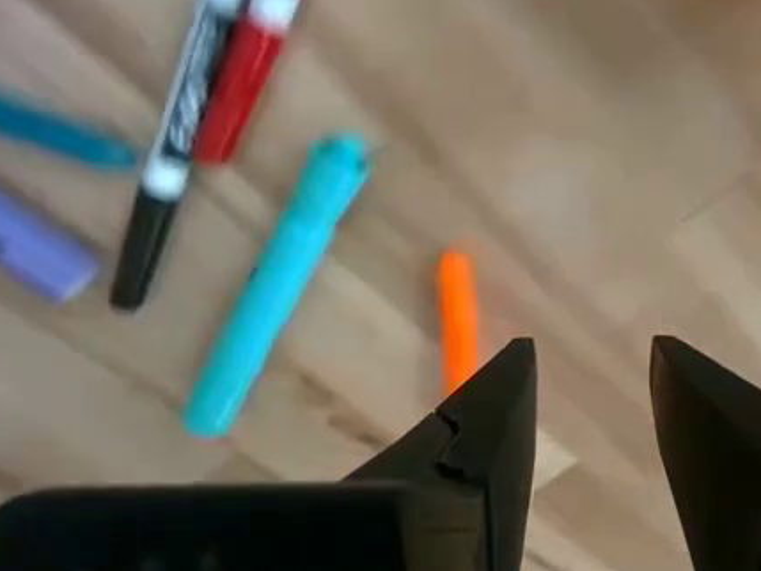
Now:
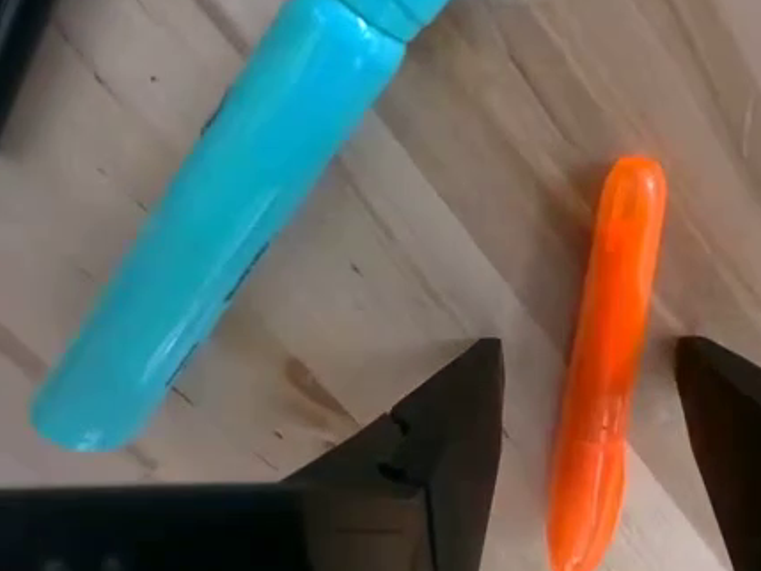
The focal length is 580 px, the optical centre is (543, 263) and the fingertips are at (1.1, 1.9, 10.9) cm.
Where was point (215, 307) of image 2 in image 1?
[262, 357]
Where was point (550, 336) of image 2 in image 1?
[436, 340]
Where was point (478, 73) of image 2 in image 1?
[370, 225]
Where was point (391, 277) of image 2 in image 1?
[352, 322]
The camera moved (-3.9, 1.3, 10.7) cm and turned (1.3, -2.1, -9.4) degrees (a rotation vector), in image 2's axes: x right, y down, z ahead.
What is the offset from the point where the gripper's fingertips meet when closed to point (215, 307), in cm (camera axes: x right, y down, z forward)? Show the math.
In image 1: (262, 357)
Lens distortion: small
Without the rotation = (262, 357) rotated by (-1.3, 2.1, 9.4) degrees = (275, 324)
Parallax in x = 275 − 215 = 60 px
Pixels from centre = 275 − 543 = -268 px
Depth = (focal length × move right − pixels from centre × move ahead) ÷ parallax = (580 × (-3.9) − (-268) × 10.7) ÷ 60 = (-2262 − (-2867.6)) ÷ 60 = 605.6 ÷ 60 = 10.1 cm
Right of the camera = (x − centre x) × depth ÷ focal length = (215 − 543) × 10.1 ÷ 580 = -5.7 cm
Down from the camera = (y − centre y) × depth ÷ focal length = (307 − 263) × 10.1 ÷ 580 = 0.8 cm
Offset = (right, down, depth) − fingertips = (-5.7, 0.8, 10.1) − (1.1, 1.9, 10.9) = (-6.8, -1.1, -0.8) cm
Between the fingers? no
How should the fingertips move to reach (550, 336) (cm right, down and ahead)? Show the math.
In image 1: (436, 340)
Lens distortion: small
Without the rotation = (436, 340) rotated by (-1.3, 2.1, 9.4) degrees = (445, 336)
Parallax in x = 445 − 550 = -105 px
Pixels from centre = 445 − 543 = -98 px
Depth = (focal length × move right − pixels from centre × move ahead) ÷ parallax = (580 × (-3.9) − (-98) × 10.7) ÷ (-105) = (-2262 − (-1048.6)) ÷ (-105) = -1213.4 ÷ (-105) = 11.6 cm
Right of the camera = (x − centre x) × depth ÷ focal length = (550 − 543) × 11.6 ÷ 580 = 0.1 cm
Down from the camera = (y − centre y) × depth ÷ focal length = (336 − 263) × 11.6 ÷ 580 = 1.5 cm
Offset = (right, down, depth) − fingertips = (0.1, 1.5, 11.6) − (1.1, 1.9, 10.9) = (-1.0, -0.4, 0.7) cm
Between the fingers? maybe
